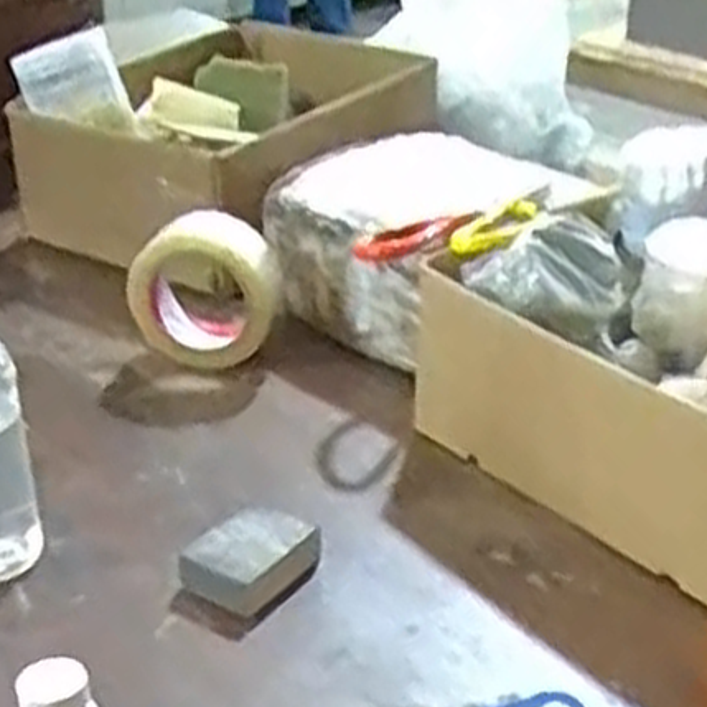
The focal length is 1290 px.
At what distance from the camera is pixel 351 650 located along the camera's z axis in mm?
685

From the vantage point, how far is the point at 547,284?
2.497ft

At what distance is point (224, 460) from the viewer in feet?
2.756

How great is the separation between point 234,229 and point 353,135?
19.8 cm

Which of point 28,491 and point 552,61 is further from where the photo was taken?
point 552,61

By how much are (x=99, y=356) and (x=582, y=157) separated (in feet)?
1.627

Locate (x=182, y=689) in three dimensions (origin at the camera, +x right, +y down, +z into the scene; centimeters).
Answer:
(-9.0, 17.7, 66.6)

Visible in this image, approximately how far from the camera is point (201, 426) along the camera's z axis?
0.880 metres

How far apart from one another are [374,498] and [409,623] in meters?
0.117

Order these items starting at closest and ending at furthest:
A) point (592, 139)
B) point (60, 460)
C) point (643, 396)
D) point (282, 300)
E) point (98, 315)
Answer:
point (643, 396) < point (60, 460) < point (282, 300) < point (98, 315) < point (592, 139)

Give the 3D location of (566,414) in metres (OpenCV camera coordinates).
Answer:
(0.121, 0.035, 0.750)

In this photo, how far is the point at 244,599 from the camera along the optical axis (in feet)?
2.322

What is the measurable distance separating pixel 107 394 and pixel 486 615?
353 mm

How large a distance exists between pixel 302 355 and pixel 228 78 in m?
0.269

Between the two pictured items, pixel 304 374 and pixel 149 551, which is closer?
pixel 149 551

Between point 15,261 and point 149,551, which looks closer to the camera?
point 149,551

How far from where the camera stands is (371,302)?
0.909 m

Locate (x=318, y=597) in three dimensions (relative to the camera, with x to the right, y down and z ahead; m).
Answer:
(-0.019, 0.137, 0.721)

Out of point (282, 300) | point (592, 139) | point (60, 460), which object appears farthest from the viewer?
point (592, 139)

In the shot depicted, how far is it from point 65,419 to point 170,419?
7.9cm

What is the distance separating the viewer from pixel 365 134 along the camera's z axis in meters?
1.066

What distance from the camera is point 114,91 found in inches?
41.21

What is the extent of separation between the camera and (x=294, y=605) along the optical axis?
2.350ft
